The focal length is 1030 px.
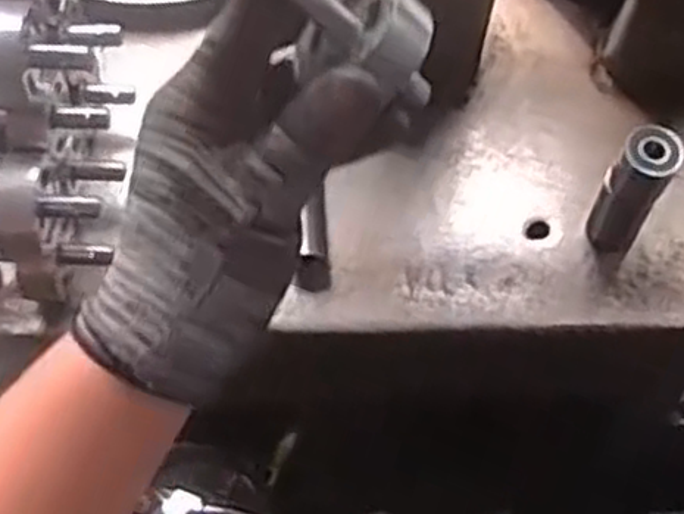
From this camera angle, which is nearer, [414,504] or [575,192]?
[575,192]

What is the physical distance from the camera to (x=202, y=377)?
0.380 m

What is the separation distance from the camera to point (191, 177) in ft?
1.173

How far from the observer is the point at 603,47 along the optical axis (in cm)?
67.1

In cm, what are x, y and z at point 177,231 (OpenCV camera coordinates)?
(-5.8, -0.9, 35.9)

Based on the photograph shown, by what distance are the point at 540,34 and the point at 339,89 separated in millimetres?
353

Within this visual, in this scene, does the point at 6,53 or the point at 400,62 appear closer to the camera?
the point at 400,62

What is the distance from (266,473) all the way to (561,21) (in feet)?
1.639

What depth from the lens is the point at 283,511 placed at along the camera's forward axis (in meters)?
0.958

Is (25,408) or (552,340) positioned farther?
(552,340)

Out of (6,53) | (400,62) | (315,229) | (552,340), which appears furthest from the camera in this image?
(552,340)

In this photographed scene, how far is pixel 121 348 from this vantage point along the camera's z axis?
0.364 metres

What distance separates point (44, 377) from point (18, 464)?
33 millimetres

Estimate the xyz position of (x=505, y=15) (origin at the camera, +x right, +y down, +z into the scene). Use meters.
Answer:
(0.109, -0.160, 0.679)

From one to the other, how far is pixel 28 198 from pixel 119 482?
0.170 metres

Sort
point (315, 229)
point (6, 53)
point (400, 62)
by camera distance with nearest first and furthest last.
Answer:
1. point (400, 62)
2. point (6, 53)
3. point (315, 229)

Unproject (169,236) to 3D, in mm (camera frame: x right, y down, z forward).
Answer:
(-60, -7, 360)

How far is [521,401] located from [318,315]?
0.426 m

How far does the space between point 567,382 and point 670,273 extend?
1.155 ft

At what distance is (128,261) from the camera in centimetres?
36.9

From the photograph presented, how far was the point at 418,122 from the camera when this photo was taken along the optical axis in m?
0.645

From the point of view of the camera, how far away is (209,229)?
35.7cm

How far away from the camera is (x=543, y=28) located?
677mm
